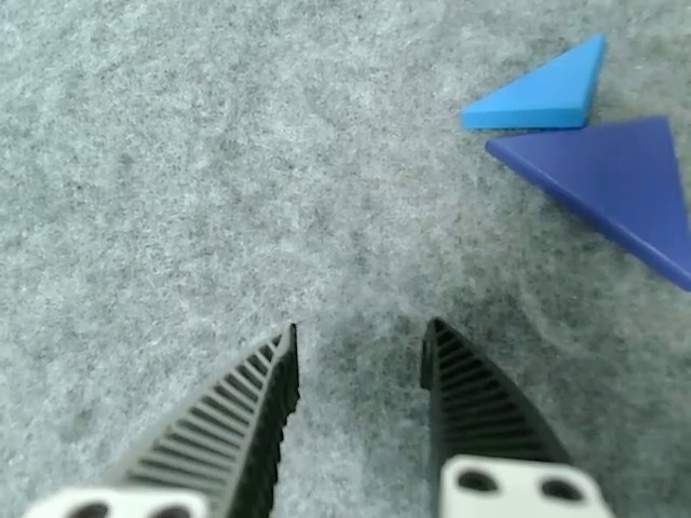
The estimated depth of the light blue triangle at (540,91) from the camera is 13.9 centimetres.
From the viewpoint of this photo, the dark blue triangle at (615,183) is 13.4 centimetres away.
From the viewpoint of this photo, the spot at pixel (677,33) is 14.5 centimetres away.
